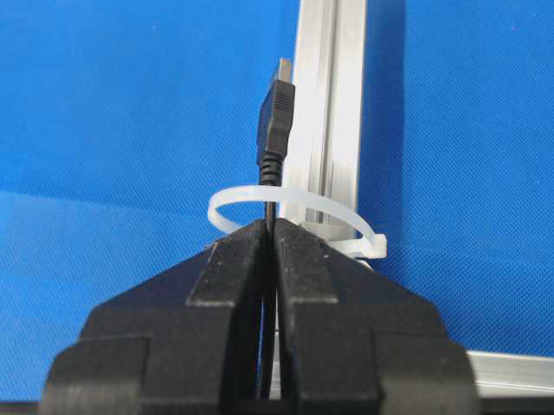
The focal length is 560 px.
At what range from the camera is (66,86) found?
0.882 feet

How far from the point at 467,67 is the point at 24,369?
0.235 m

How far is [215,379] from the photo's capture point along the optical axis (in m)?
0.065

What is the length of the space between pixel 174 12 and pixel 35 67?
0.240 ft

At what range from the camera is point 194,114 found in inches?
10.29

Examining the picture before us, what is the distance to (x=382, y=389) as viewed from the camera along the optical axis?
65mm

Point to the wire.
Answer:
(275, 130)

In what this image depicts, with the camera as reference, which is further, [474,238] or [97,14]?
[97,14]

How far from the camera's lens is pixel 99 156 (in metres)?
0.254

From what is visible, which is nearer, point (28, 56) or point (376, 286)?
point (376, 286)

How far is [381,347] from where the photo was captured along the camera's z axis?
0.072 metres

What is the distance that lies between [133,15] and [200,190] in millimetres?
106

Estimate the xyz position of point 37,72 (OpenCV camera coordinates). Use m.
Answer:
(-0.114, -0.070, 0.273)

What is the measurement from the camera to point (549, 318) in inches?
8.68

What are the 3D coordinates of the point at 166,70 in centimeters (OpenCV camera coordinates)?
(-5.2, -7.0, 27.1)

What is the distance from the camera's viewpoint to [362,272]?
0.100 metres

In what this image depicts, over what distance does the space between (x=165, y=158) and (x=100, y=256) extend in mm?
52

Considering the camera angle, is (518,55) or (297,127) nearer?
(297,127)
